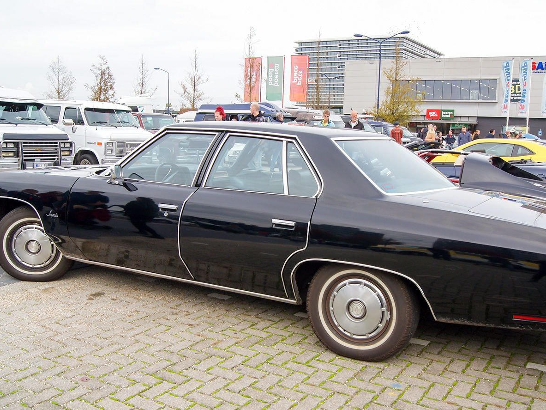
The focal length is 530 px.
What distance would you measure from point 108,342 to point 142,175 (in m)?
1.45

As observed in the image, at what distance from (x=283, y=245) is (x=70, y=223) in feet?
6.84

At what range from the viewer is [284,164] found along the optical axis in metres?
3.92

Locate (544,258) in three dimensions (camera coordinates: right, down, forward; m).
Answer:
(1.53, 0.30, 2.93)

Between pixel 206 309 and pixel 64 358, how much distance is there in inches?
50.2

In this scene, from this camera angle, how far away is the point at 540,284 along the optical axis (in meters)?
2.94

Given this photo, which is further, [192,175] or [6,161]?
[6,161]

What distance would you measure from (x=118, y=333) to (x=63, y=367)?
60 cm

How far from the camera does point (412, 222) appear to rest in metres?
3.28

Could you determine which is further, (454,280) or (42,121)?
(42,121)

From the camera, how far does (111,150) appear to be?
14470 millimetres

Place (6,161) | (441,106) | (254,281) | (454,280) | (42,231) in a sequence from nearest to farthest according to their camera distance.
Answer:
(454,280) → (254,281) → (42,231) → (6,161) → (441,106)

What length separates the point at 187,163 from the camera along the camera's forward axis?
4366 mm

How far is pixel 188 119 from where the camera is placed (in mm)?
26812

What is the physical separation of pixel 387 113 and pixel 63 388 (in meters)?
43.3

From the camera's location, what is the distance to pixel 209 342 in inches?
150

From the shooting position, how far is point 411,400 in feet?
9.86

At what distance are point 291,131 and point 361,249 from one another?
1161 mm

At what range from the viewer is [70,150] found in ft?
43.6

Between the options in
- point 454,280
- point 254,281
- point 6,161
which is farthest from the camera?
point 6,161

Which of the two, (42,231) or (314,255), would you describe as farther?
(42,231)

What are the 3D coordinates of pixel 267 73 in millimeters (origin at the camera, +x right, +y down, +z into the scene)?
(-375, -10006, 40727)

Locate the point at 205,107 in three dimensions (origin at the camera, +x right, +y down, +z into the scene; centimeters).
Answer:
(-322, -470, 2574)
